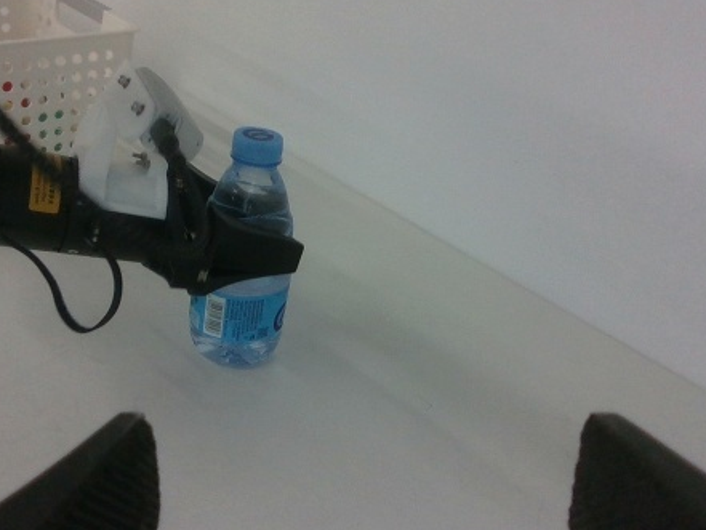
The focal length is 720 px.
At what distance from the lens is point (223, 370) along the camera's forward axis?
497 millimetres

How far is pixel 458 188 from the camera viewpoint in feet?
2.294

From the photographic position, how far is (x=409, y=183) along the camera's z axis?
73.5 cm

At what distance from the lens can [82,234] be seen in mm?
388

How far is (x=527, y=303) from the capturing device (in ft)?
2.178

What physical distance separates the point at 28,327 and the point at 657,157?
484mm

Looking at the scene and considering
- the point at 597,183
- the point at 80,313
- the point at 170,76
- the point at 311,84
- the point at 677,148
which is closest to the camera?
the point at 80,313

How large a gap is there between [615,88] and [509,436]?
28.2cm

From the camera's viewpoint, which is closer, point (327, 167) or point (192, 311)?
point (192, 311)

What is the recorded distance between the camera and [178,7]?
33.99 inches

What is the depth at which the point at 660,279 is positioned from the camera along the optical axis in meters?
0.608

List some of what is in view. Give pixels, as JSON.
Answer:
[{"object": "dustbin", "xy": [2, 32]}]

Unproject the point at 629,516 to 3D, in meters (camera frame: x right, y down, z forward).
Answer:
(0.037, 0.034, 0.099)

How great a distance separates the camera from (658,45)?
54.7 centimetres

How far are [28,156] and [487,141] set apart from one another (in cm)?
41.4

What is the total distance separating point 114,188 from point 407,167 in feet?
1.288

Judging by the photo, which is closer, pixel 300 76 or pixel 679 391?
pixel 679 391

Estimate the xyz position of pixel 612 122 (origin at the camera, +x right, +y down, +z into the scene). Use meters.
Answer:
(0.206, -0.113, 0.588)
